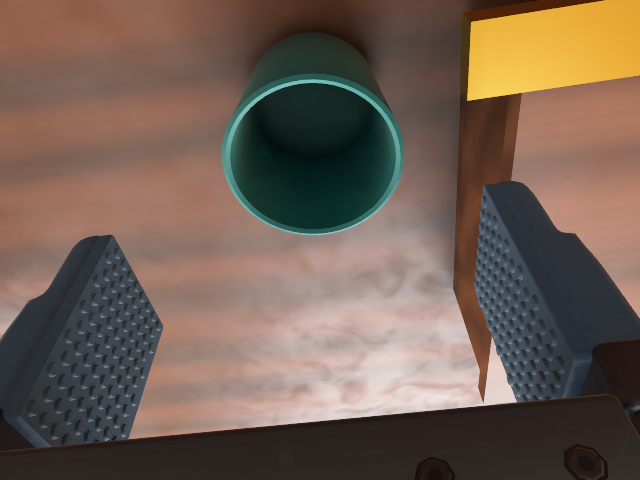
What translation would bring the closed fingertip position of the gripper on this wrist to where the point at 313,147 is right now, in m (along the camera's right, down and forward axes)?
(0.001, -0.051, 0.095)

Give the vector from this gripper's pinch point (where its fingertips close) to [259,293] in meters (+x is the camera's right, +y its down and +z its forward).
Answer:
(-0.034, 0.028, 0.169)

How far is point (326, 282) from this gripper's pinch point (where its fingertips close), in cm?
16.6

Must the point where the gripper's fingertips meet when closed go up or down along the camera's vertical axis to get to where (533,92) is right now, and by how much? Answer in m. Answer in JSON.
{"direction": "up", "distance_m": 0.049}

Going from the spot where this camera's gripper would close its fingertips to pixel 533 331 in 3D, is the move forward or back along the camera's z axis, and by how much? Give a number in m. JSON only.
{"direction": "back", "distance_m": 0.038}

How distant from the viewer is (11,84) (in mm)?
213

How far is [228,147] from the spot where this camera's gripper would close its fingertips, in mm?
59

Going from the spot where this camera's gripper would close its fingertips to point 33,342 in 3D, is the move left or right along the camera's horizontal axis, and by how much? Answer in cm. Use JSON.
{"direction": "left", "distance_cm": 5.4}

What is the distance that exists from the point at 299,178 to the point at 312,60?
0.203 ft

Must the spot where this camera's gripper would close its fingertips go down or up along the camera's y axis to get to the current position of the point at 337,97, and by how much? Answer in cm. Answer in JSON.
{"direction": "up", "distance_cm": 7.0}

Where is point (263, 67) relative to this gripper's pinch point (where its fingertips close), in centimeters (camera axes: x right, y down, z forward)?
(-1.7, -7.2, 4.7)

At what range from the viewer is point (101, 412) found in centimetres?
10.8

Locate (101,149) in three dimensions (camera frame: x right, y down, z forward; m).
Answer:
(-0.109, -0.045, 0.235)

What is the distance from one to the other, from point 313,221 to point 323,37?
2.98 inches

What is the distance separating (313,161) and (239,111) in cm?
7.2

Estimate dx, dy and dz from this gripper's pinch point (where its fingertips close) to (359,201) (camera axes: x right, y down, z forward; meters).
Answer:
(0.020, -0.022, 0.061)

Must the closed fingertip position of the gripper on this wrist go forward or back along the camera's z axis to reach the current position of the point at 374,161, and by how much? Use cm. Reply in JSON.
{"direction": "forward", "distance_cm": 6.5}

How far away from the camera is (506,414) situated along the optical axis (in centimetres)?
6.2

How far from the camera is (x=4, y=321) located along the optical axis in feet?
1.030

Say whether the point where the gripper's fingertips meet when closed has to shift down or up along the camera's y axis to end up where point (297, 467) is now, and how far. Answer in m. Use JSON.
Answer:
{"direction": "down", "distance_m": 0.023}
